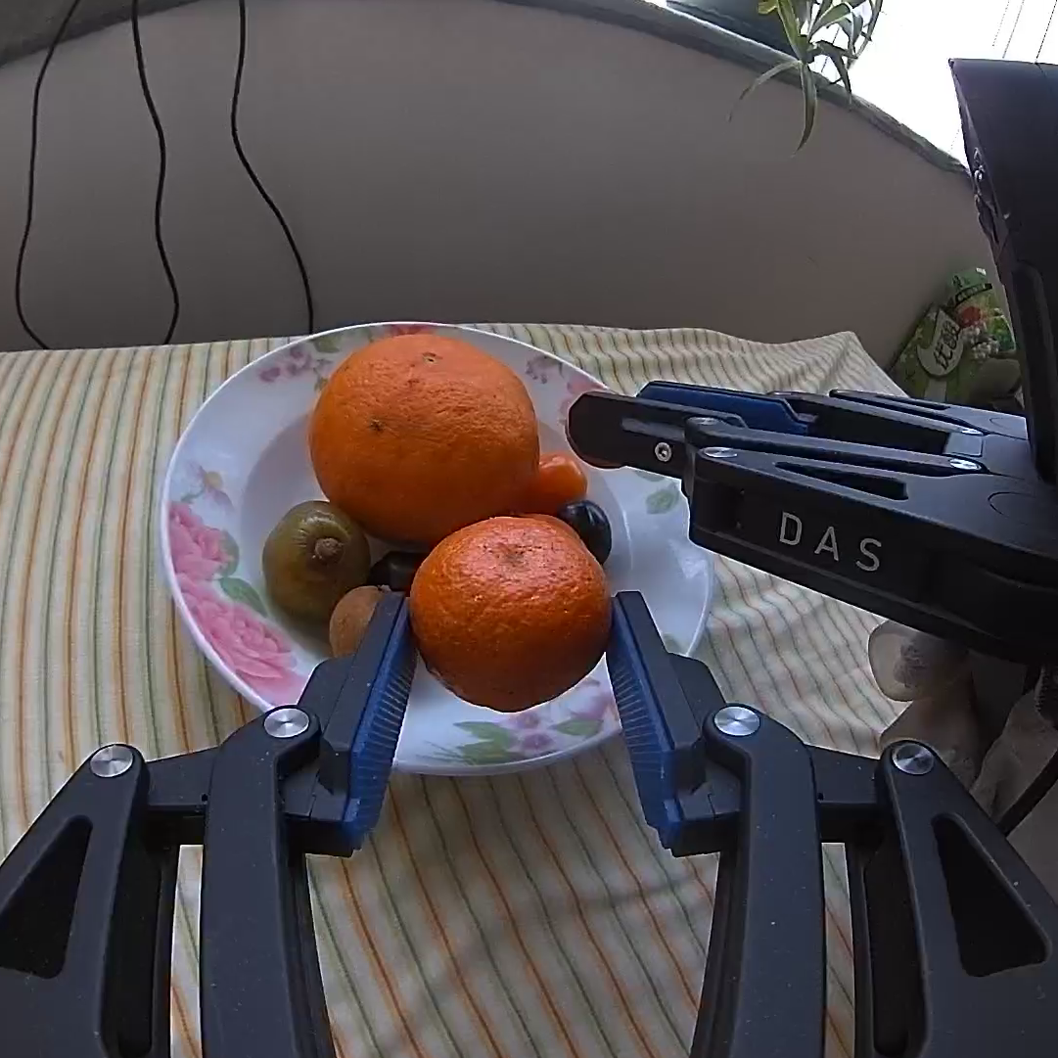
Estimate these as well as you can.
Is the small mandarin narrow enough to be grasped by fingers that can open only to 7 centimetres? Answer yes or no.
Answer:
Yes
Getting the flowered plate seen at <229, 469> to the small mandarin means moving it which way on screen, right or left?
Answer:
right
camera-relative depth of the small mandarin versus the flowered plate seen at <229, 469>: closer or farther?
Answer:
closer
